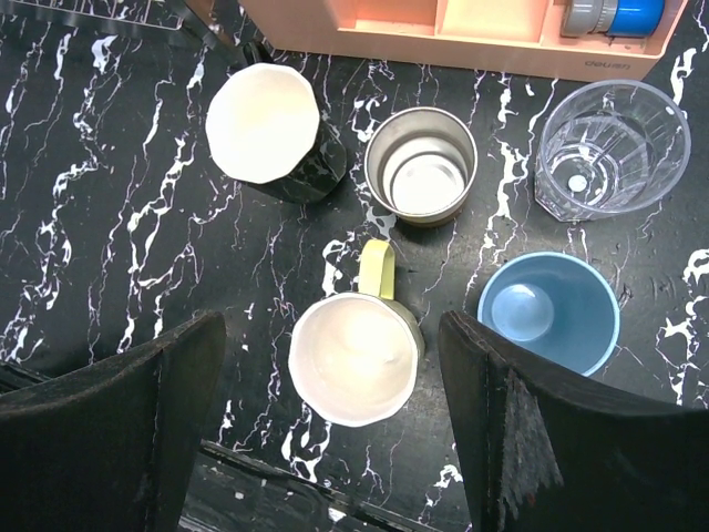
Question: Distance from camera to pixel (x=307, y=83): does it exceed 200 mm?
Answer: Yes.

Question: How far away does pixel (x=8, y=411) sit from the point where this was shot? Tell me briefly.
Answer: Looks like 60 mm.

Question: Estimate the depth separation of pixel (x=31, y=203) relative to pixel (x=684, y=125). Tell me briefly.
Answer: That's about 225 mm.

